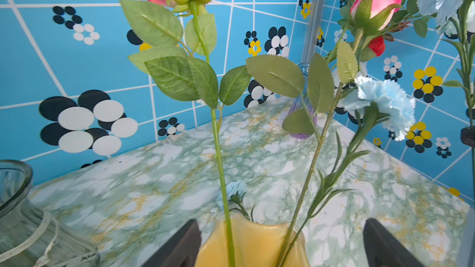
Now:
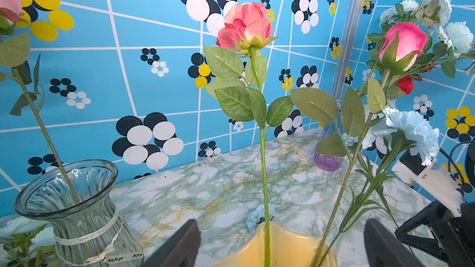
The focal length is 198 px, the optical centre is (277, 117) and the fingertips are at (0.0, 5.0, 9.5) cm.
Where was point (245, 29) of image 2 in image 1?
out of view
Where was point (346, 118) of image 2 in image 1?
[313, 91]
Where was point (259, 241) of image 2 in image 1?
[221, 236]
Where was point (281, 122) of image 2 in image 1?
[243, 95]
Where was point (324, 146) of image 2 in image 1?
[291, 122]
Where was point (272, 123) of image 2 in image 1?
[226, 101]
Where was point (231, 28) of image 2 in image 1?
out of view
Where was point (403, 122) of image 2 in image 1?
[377, 93]
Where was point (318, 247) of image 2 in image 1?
[286, 234]
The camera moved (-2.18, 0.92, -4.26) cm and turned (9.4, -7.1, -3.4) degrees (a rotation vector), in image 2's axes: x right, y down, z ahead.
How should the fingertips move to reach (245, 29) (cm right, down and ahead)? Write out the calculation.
Match in image 1: out of view, so can't triangulate
Depth ≈ 26.2 cm
Right of the camera ≈ -4.3 cm
Down from the camera ≈ -11.0 cm
From the fingertips = (right, down, depth) - fingertips = (-4.3, -11.0, 26.2) - (0.0, 5.0, 9.5) = (-4.3, -16.0, 16.7) cm
If I closed now, would that point be between the fingertips? no
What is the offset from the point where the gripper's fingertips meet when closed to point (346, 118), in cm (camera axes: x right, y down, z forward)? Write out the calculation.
Match in image 1: (313, 91)
Lens distortion: small
With the camera's turn undone = (313, 91) rotated by (-9.4, 7.1, 3.4) degrees = (339, 126)
Shift in y = 126 - 118 = 8 px, too small to triangulate
Depth ≈ 23.1 cm
Right of the camera = (x - centre x) · depth / focal length = (346 - 277) · 23.1 / 198 = 8.1 cm
Down from the camera = (y - centre y) · depth / focal length = (118 - 117) · 23.1 / 198 = 0.1 cm
From the fingertips = (right, down, depth) - fingertips = (8.1, 0.1, 23.1) - (0.0, 5.0, 9.5) = (8.1, -4.9, 13.6) cm
If I closed now, would that point be between the fingertips? no
